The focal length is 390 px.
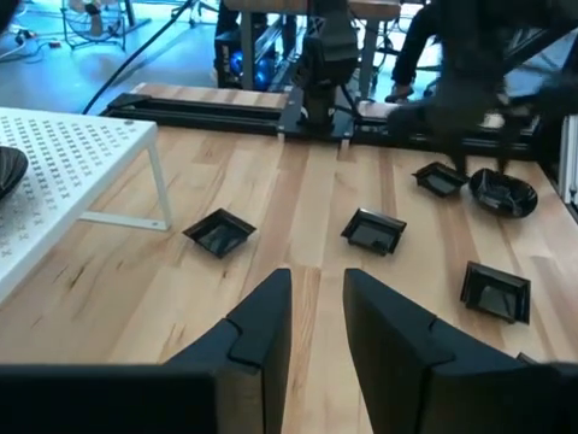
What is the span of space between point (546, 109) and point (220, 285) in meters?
0.358

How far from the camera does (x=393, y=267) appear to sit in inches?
17.28

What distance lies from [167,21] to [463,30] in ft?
15.308

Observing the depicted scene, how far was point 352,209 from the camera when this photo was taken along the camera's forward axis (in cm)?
51.9

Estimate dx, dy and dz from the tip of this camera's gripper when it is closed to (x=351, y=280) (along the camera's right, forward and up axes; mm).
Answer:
(7, -10, 4)

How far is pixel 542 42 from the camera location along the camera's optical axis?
1.725ft

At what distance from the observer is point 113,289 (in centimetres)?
40.0

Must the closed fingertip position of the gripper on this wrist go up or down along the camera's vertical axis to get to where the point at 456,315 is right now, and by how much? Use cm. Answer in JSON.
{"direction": "down", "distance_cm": 7.8}

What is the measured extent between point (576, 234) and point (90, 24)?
4231 millimetres

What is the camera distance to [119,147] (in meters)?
0.354

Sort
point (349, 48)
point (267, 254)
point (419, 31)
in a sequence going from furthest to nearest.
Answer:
point (419, 31) → point (349, 48) → point (267, 254)

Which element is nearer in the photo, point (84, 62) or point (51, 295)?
point (51, 295)

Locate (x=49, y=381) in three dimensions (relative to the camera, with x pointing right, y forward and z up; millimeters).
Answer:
(-22, 35, -15)

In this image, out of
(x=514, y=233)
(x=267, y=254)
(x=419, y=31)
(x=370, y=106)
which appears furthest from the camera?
(x=419, y=31)

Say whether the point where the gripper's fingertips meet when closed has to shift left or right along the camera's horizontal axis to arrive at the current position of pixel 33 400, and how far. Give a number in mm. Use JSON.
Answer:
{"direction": "left", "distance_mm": 33}

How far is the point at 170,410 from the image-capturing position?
0.036m

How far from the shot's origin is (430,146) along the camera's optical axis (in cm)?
63.9

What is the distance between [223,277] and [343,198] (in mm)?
210

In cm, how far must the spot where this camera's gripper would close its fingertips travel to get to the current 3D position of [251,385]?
6.2

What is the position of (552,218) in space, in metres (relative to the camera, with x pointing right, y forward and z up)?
(0.348, 0.515, -0.002)

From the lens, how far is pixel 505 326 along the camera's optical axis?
1.244ft

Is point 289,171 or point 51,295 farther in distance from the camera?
point 289,171

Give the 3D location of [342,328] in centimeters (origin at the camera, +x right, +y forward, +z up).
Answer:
(5.1, 37.3, -10.7)

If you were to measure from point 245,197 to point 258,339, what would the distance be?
18.55 inches

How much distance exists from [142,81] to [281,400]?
3339mm

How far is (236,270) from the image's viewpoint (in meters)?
0.426

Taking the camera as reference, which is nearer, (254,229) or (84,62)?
(254,229)
